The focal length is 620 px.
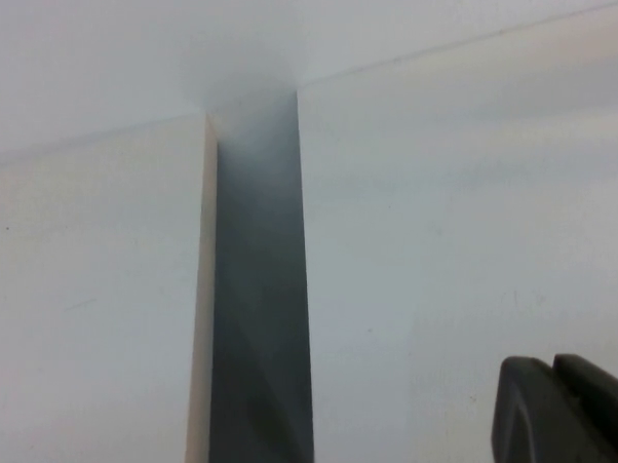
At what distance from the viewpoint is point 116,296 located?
429 millimetres

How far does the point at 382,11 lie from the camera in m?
0.575

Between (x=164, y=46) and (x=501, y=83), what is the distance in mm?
305

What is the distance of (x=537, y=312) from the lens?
0.324 meters

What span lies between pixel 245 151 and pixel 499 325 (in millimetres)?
397

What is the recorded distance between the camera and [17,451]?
0.342m

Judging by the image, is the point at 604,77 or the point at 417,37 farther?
the point at 417,37

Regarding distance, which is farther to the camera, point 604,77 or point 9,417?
point 604,77

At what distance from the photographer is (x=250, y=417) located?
72.1cm

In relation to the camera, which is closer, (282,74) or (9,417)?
(9,417)

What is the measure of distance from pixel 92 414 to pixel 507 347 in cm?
22.9

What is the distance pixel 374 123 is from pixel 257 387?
38.4cm

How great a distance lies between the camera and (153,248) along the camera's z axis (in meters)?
0.463

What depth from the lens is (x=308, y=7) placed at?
1.867ft

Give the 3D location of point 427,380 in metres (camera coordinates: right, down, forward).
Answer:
(0.059, 0.074, 0.310)

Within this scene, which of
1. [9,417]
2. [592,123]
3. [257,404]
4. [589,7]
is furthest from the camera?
[257,404]

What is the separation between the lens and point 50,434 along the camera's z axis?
0.345m

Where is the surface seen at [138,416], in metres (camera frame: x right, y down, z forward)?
(-0.094, 0.102, 0.340)

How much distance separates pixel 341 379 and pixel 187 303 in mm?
130

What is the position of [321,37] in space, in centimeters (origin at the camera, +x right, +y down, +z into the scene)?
(1.2, -18.2, 58.7)

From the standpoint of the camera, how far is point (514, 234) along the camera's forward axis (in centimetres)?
37.5

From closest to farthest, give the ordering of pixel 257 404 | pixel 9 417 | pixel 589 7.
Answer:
1. pixel 9 417
2. pixel 589 7
3. pixel 257 404

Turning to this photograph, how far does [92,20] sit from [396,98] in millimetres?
282
